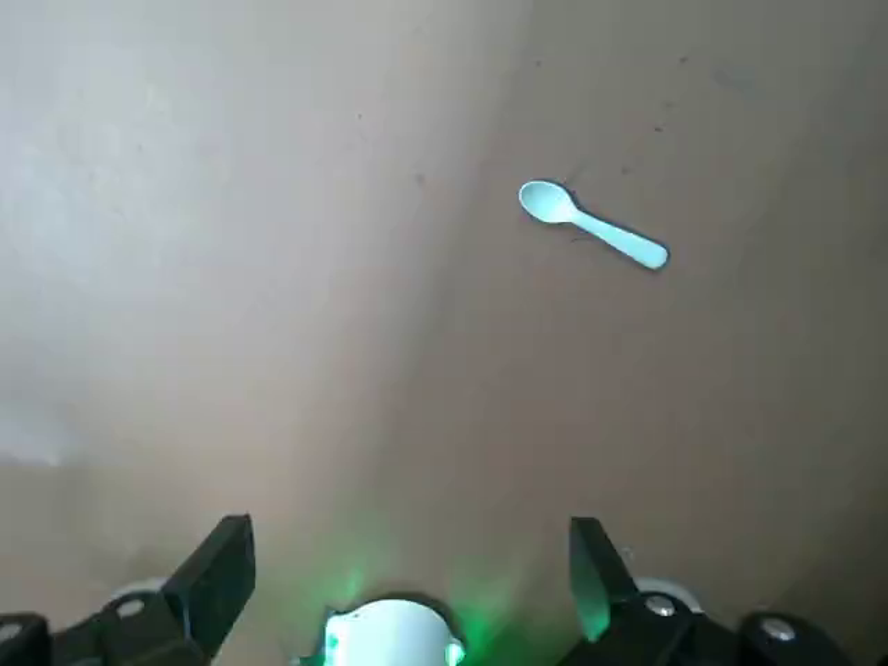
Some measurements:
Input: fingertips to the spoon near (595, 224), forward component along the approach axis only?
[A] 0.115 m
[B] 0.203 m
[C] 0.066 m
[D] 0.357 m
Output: D
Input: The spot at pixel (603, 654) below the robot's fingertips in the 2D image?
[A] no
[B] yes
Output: B
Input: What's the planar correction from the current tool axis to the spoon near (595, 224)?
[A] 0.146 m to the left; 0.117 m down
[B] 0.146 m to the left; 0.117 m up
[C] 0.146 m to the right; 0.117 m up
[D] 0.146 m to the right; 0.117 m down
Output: C
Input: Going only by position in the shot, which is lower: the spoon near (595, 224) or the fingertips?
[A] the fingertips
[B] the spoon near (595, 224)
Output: A
